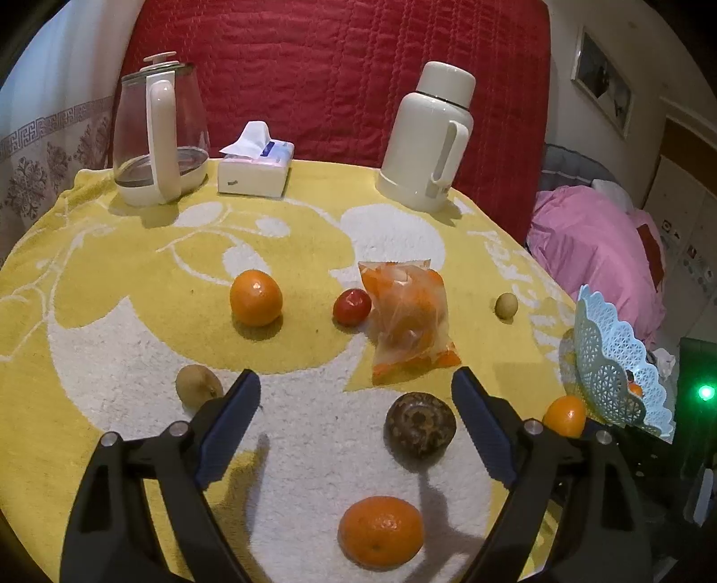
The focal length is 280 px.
**What distance is the white thermos at (428, 139) from the camera at? No need to be exact. Tell me briefly.**
34 cm from the camera.

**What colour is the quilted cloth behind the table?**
The quilted cloth is dark red.

**Please compute the straight-line distance between the orange at (381, 532) and the brownish fruit at (198, 386). No need to be exact. Tell me briefly.**
I'd say 11 cm.

**distance camera the tissue box at (256, 168)
No need to be exact. Tell me briefly.**
About 31 cm.

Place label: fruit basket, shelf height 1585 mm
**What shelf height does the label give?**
1585 mm

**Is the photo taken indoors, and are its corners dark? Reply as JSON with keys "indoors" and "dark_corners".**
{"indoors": true, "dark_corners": true}

**quick q: the small greenish fruit at (507, 305) under 11 cm from the cam? (Y/N)**
N

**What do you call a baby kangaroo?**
A joey

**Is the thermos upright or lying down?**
The thermos is standing upright.

